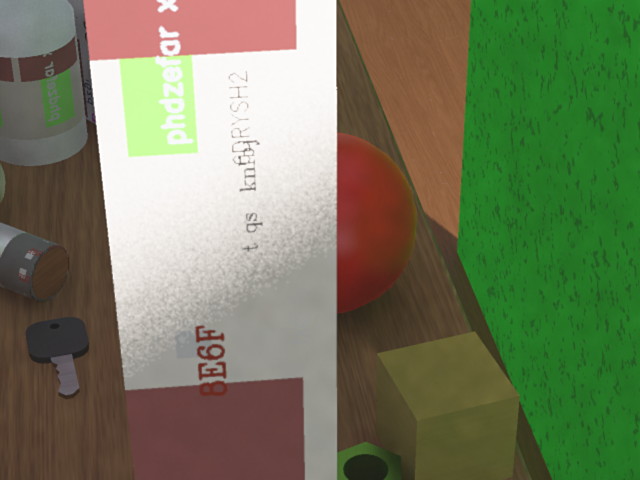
| distance the block near [447, 410] to the key near [59, 349] (millimeters) | 176 |
| distance the spot at [335, 464] to the spot at [380, 342] (millimeters) | 243 |
| distance the spot at [404, 416] to the spot at [481, 140] (millimeters) | 1130 |
| distance the spot at [63, 78] to the spot at [155, 354] (millimeters) | 393 |
| distance camera to the key near [59, 349] (millimeters) | 612 |
